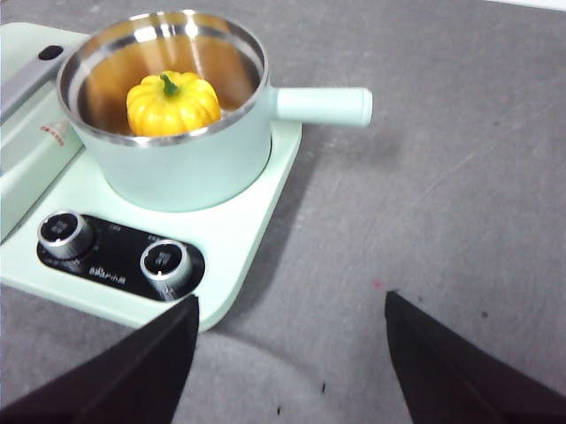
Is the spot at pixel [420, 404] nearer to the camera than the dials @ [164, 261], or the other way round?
Closer: the spot at pixel [420, 404]
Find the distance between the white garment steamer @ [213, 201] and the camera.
The camera can't see the white garment steamer from here.
